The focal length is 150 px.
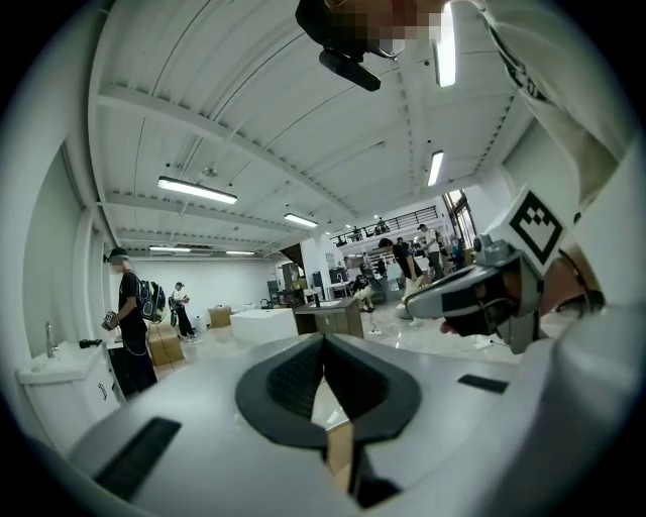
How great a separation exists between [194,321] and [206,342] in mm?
1786

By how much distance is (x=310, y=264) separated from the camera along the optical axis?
18.949 feet

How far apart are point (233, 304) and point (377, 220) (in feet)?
22.102

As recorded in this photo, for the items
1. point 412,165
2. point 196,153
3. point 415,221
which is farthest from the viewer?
point 415,221

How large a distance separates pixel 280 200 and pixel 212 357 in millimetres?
3588

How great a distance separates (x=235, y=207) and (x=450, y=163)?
5.110m

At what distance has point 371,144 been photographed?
2063 mm

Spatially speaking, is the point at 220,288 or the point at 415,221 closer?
the point at 220,288

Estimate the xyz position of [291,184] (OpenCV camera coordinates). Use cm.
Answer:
(-61.1, -144.7, 277.3)

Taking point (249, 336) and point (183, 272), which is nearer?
point (249, 336)

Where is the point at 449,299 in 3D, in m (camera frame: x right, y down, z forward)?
(0.138, 0.045, 0.134)

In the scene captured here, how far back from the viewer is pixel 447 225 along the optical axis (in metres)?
6.799

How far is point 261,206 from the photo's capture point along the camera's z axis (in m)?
3.371

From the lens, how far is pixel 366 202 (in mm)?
4268

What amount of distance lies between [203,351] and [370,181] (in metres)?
5.370

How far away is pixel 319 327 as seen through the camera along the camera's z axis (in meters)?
2.353

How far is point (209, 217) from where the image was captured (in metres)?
2.836

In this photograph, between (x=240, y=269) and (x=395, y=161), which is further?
(x=240, y=269)

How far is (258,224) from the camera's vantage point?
159.52 inches

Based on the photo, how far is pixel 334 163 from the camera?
7.901 ft

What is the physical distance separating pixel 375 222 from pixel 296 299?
4.553m

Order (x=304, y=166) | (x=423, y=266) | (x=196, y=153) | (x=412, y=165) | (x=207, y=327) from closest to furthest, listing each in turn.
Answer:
(x=196, y=153) < (x=304, y=166) < (x=412, y=165) < (x=423, y=266) < (x=207, y=327)

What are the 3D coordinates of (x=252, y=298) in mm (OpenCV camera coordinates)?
(-2855, 1650, 5828)
